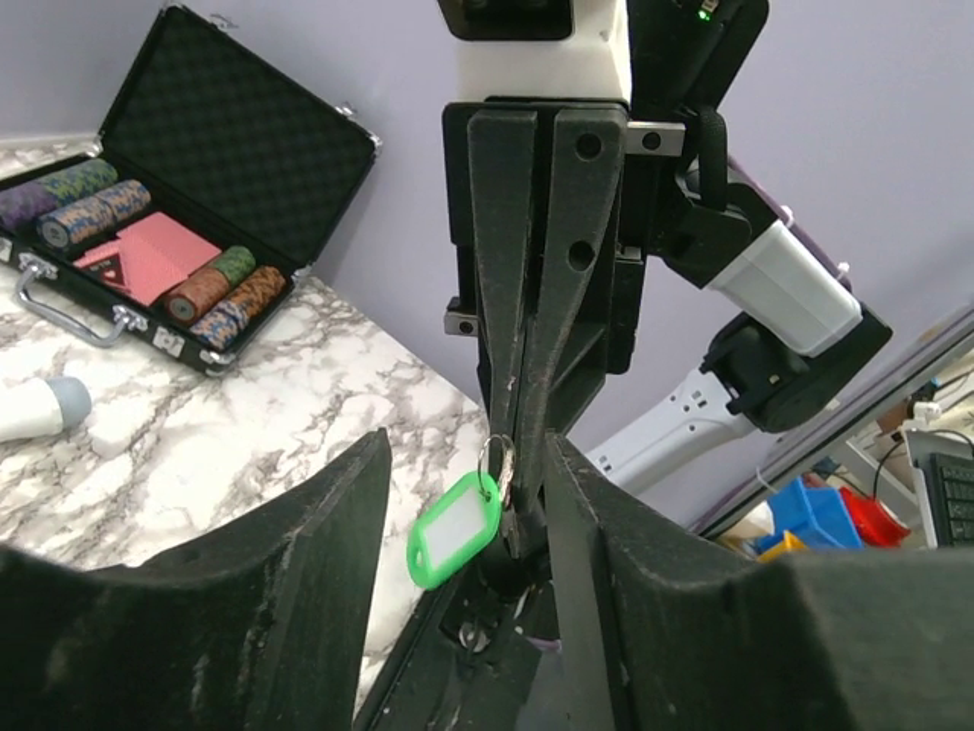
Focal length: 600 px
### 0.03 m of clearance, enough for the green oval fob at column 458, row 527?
Yes

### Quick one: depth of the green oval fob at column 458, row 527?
16.9 cm from the camera.

